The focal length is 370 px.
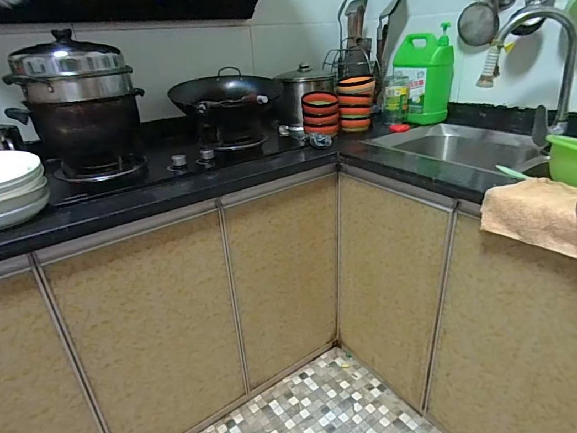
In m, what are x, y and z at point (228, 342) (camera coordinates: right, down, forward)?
(-0.177, 0.375, 1.091)

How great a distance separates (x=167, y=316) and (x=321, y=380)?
0.655m

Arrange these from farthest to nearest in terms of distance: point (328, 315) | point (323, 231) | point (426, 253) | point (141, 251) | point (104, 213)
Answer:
point (328, 315), point (323, 231), point (426, 253), point (141, 251), point (104, 213)

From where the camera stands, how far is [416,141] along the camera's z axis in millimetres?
1225

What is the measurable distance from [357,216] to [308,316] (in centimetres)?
41.9

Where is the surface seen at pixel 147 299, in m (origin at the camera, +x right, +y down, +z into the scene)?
(-0.343, 0.201, 0.890)

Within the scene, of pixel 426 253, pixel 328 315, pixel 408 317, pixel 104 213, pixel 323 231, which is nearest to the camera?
pixel 104 213

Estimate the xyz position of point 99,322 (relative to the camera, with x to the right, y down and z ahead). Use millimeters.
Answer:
(-430, 240, 834)

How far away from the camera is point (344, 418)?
3.850 feet

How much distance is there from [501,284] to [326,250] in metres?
0.542

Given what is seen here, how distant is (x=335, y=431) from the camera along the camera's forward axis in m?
1.137

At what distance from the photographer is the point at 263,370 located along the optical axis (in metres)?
1.269

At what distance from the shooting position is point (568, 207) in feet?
2.106

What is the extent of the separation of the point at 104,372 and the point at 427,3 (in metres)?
1.530

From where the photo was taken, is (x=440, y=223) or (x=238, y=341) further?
(x=238, y=341)

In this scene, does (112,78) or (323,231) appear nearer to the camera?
(112,78)

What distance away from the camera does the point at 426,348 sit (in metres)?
1.048

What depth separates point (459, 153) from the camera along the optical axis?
4.121 feet

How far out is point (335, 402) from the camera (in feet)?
4.031

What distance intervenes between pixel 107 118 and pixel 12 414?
2.258 ft

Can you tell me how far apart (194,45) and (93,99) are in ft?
2.118

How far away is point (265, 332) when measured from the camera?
1198 millimetres
